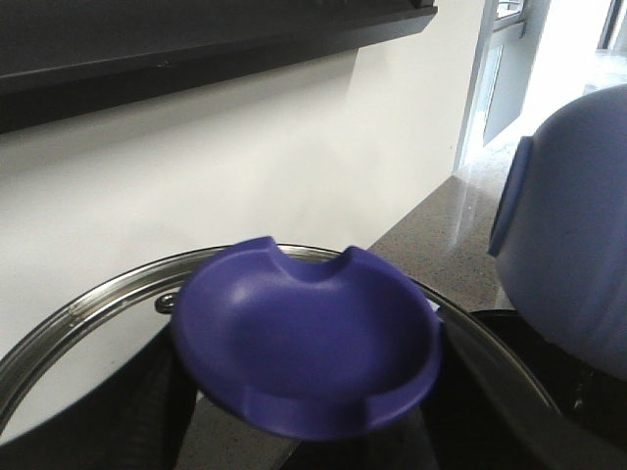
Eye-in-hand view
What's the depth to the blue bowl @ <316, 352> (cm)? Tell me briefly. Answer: The blue bowl @ <316, 352> is at a depth of 11.0cm.
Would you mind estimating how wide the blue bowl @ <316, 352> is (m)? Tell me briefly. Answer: The real width of the blue bowl @ <316, 352> is roughly 0.056m.
